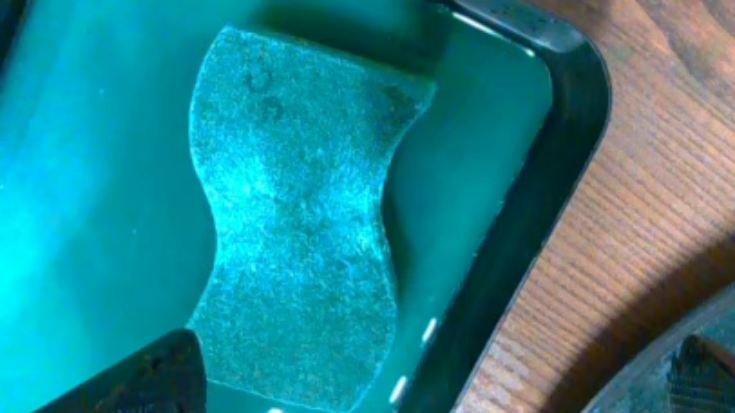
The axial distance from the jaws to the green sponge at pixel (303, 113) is 9 centimetres.
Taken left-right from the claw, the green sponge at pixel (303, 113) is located 4 centimetres left.
